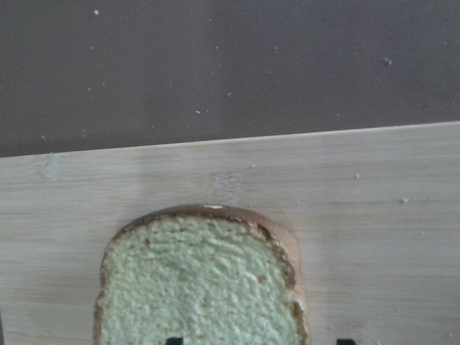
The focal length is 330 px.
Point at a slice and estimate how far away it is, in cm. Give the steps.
Pixel: (205, 274)
Endpoints: (100, 274), (298, 274)
Size in pixels = 298 - 100 = 198 px
Actual size ≈ 9.0 cm
Distance = focal length * actual size / size in pixels = 330 * 9.0 / 198 = 15.0 cm
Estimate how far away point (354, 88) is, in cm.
17.7
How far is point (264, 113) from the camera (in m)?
0.188
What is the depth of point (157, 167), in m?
0.187
